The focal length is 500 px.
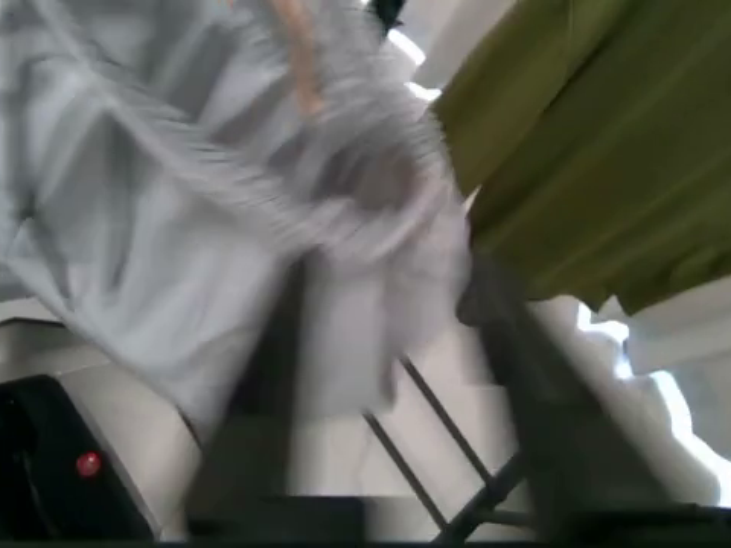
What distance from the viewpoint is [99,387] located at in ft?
2.11

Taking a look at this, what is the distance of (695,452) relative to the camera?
1286mm

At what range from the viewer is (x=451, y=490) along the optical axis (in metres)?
1.02

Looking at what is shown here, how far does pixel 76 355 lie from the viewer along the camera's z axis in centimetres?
64.4

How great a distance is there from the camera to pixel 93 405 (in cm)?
63.1

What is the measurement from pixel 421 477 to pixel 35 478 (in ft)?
2.26

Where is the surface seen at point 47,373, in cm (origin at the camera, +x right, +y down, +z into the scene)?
(-41.6, 13.1, 62.4)

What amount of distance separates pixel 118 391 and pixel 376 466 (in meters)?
0.54

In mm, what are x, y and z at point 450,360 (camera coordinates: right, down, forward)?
(194, 197, 1134)

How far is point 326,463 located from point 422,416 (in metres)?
0.23

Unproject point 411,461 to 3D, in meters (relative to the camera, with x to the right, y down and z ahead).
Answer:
(0.096, 0.389, 1.015)

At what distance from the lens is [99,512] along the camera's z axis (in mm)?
588

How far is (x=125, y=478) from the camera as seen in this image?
611mm

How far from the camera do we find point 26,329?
643mm

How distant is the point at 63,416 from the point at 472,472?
0.80 metres

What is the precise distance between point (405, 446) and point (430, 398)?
0.12m

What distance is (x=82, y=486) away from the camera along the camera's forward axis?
0.59m
